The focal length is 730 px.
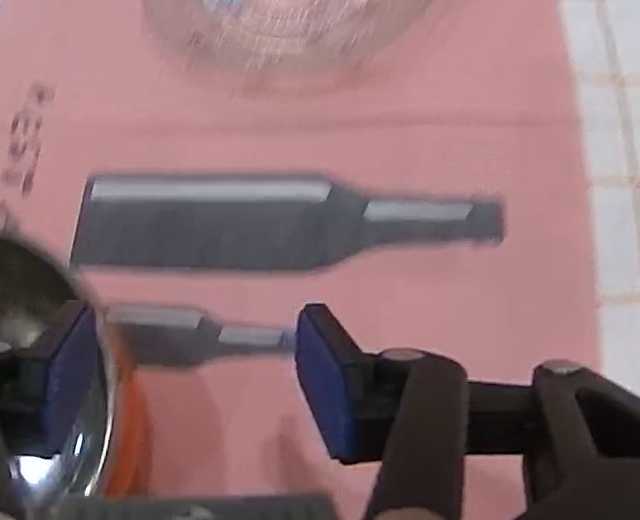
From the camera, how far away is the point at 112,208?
30.4 cm

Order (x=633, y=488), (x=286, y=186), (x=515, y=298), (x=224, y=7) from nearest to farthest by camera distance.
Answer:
(x=633, y=488), (x=515, y=298), (x=286, y=186), (x=224, y=7)

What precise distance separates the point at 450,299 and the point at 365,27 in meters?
0.131

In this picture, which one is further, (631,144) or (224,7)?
(224,7)

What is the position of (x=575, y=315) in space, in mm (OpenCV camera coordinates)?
(96, 23, 262)

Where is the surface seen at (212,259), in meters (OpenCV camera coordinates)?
(-0.043, 0.000, 0.290)

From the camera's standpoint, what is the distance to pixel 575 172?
0.282m

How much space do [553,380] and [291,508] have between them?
0.150ft

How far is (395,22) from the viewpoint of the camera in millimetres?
319

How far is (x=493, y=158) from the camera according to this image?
0.289m

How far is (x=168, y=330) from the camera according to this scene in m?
0.281

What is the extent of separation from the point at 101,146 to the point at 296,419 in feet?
0.496

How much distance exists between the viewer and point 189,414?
0.268 m

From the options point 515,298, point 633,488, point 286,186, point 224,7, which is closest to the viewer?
point 633,488

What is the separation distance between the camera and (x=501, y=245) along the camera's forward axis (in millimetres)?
276

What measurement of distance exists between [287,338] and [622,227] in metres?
0.137

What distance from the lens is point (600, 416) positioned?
88mm

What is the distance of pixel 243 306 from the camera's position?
0.922 feet

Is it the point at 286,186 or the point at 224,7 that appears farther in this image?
the point at 224,7

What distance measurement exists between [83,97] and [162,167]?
0.201 ft

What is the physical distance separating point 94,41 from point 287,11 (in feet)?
0.326

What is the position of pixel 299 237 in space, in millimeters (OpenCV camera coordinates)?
(-8, -9, 289)

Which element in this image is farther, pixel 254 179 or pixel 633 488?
pixel 254 179
